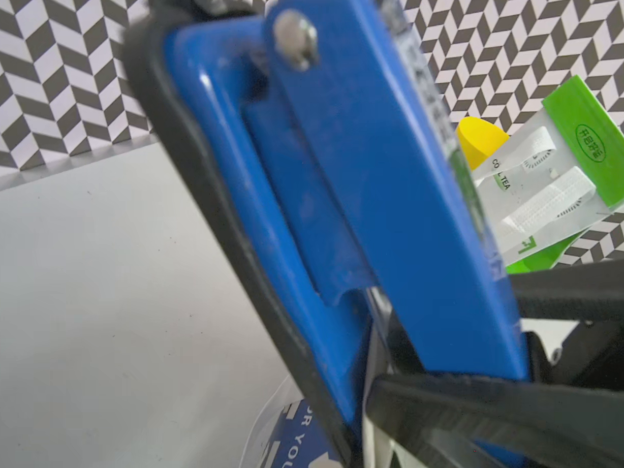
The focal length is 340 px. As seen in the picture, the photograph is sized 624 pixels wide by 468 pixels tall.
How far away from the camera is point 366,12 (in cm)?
5.3

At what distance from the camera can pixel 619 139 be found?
22.9 cm

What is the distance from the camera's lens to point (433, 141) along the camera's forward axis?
56 mm

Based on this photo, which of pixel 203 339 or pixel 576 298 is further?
pixel 203 339

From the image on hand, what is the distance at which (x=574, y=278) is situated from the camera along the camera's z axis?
8.7 centimetres

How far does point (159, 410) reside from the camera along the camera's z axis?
303 mm

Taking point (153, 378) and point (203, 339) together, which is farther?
point (203, 339)

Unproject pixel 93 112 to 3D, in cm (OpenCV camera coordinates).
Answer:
(-25.3, -13.1, 45.7)

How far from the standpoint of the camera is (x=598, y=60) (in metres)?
0.424

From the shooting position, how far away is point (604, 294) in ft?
0.261

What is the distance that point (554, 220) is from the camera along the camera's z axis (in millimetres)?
254

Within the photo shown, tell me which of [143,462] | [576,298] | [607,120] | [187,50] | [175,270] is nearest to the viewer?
[187,50]

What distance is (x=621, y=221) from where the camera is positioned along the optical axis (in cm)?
46.7

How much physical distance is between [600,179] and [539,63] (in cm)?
31.6

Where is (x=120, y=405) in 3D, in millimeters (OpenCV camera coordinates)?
(-160, 138, 302)

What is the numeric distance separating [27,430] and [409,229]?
0.353m

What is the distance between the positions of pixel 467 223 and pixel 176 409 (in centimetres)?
32.3

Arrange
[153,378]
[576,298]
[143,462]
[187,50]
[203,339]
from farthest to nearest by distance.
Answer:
[203,339], [153,378], [143,462], [576,298], [187,50]

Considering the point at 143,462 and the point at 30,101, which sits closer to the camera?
the point at 143,462

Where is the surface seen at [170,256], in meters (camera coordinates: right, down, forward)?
(-0.155, 0.027, 0.409)

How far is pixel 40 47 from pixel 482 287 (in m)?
0.476

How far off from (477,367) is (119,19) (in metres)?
0.492

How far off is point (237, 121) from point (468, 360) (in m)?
0.065
